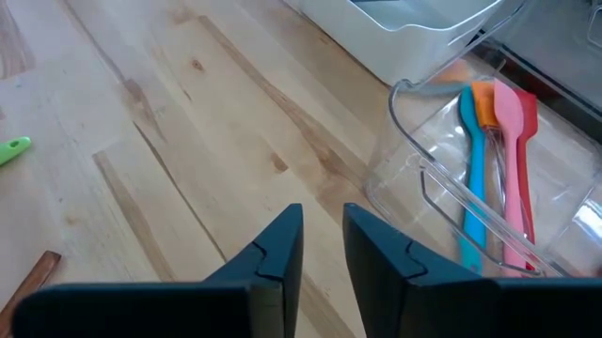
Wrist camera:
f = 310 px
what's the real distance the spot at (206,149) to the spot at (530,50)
Roughly 361 millimeters
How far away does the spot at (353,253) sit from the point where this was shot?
Roughly 94 millimeters
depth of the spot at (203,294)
Roughly 34 millimeters
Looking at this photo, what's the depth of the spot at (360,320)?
Roughly 217 millimeters
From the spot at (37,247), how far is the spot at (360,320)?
Roughly 243 millimeters
